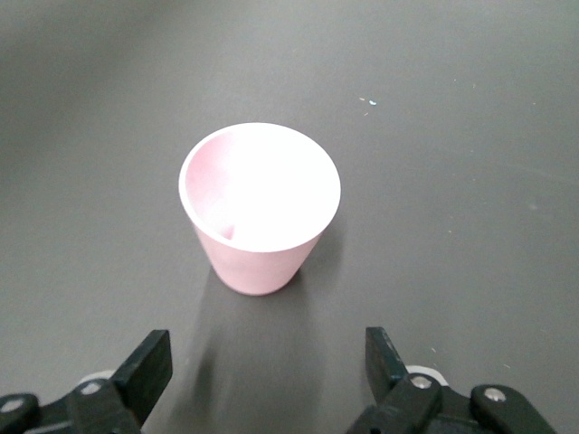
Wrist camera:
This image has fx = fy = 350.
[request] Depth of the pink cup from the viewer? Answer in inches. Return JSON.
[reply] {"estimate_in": 8.2}
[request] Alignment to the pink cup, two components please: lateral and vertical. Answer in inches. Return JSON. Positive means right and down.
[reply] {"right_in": -0.4, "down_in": -3.1}
